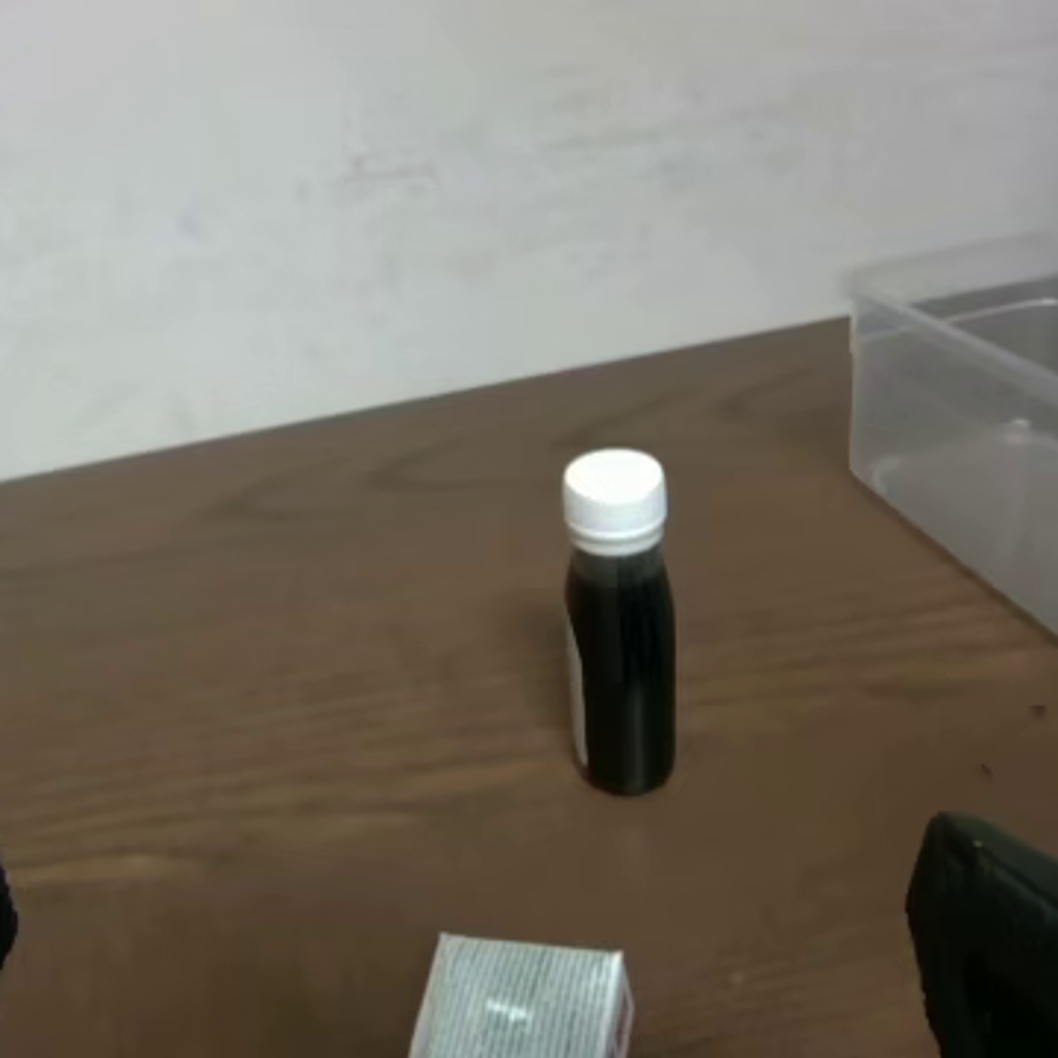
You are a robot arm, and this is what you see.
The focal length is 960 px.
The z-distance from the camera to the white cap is 280 millimetres.
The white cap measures 29 millimetres across.
